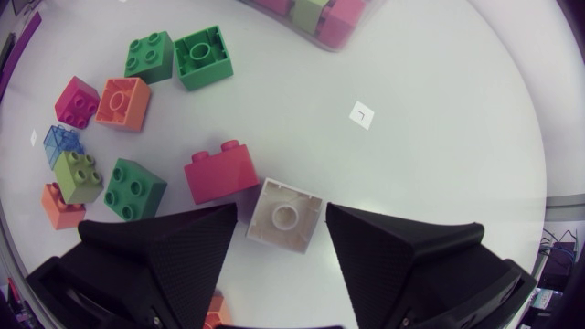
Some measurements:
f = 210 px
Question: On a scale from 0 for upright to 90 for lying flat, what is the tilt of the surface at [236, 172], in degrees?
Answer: 89 degrees

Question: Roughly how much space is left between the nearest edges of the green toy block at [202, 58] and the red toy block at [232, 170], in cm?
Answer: 4.4cm

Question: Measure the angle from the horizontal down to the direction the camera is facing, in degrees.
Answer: 80 degrees

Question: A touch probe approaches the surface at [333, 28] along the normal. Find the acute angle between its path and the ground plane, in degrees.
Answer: 3 degrees

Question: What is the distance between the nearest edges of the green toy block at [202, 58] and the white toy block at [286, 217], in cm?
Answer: 6.6cm

